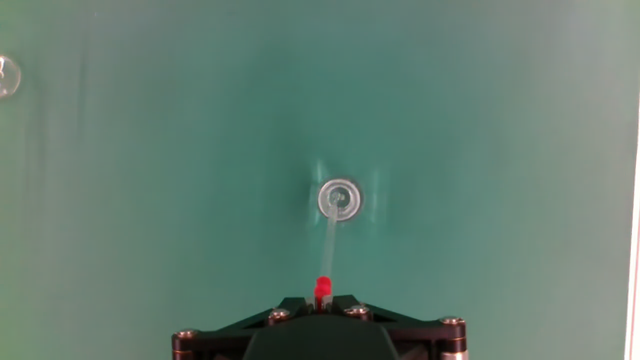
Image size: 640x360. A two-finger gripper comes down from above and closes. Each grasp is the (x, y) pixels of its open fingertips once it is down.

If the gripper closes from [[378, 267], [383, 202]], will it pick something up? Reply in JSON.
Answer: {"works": false, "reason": "misses"}

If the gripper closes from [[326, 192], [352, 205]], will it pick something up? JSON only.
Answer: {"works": false, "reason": "too_narrow"}

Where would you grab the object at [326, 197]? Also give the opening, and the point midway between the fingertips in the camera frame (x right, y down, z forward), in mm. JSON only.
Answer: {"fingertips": [[311, 184], [368, 212]], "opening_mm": 59, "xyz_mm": [15, 12, 423]}

